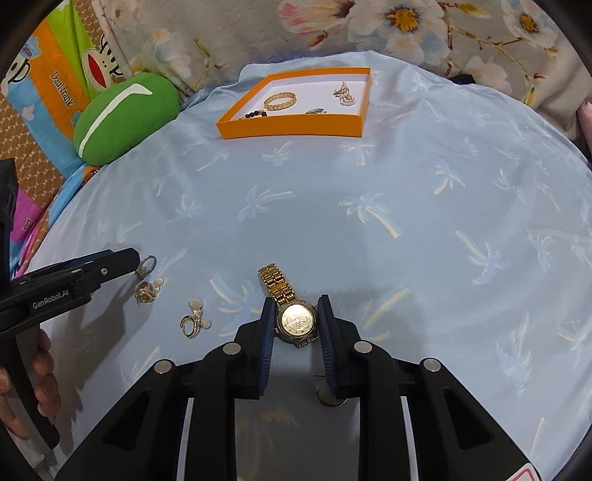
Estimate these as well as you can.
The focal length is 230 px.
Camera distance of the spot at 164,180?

Approximately 10.5 in

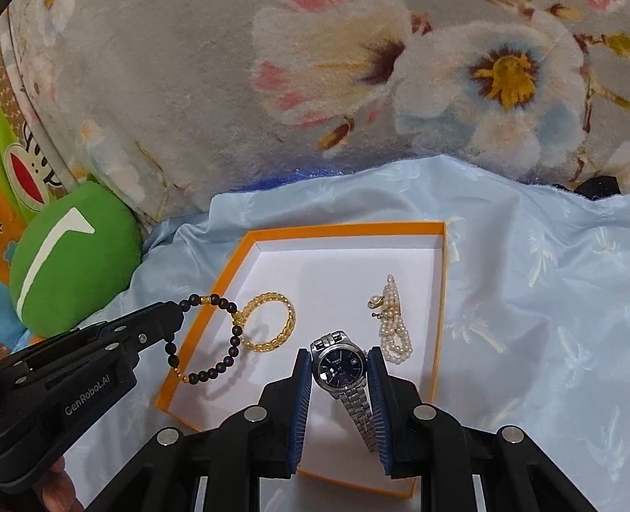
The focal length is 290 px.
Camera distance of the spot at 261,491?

Approximately 5.7 in

